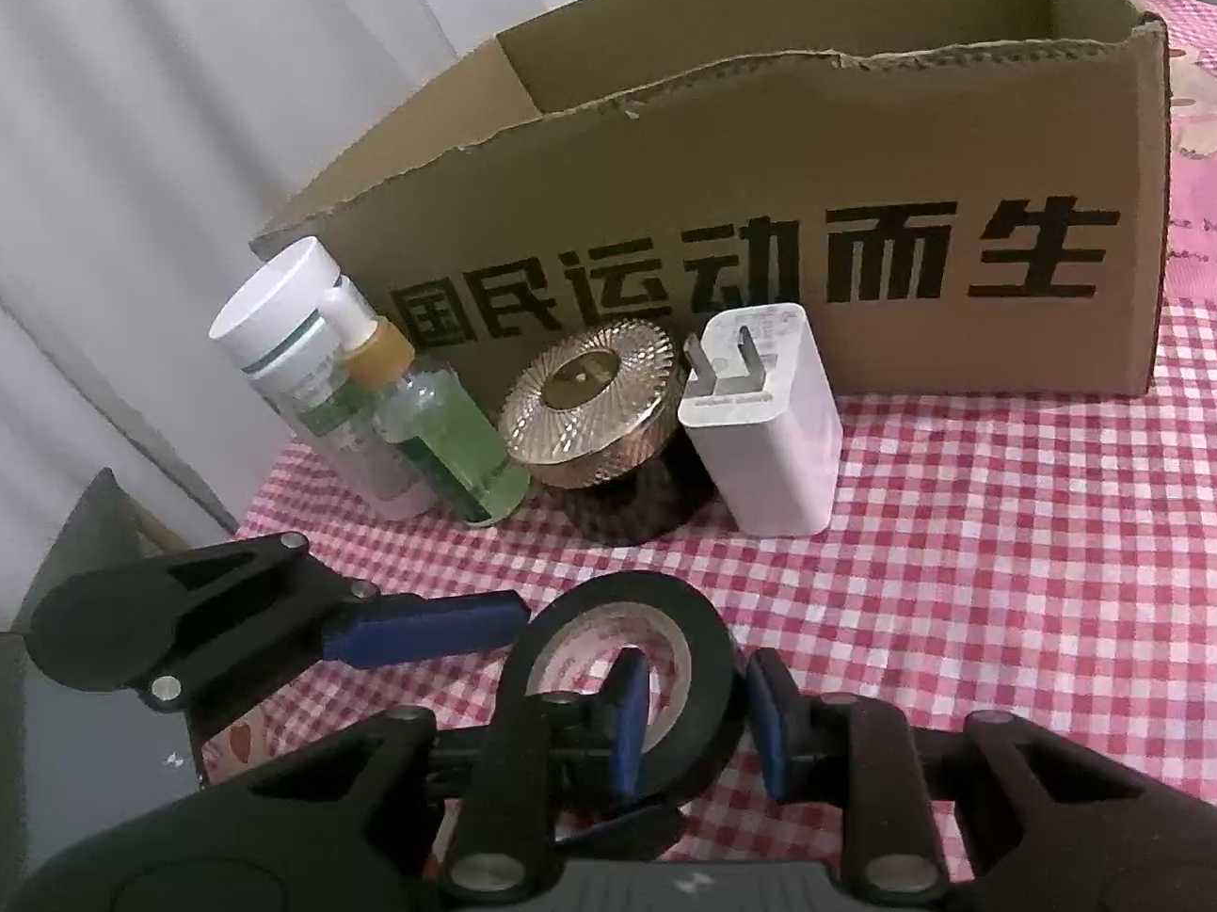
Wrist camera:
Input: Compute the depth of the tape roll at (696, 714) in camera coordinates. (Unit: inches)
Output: 5.5in.
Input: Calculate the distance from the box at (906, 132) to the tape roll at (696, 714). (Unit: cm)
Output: 13.2cm.
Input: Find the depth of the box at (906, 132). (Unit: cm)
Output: 13.2cm.
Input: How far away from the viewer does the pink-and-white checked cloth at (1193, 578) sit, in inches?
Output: 5.4in.
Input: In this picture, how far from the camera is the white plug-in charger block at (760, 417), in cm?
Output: 15.8cm.
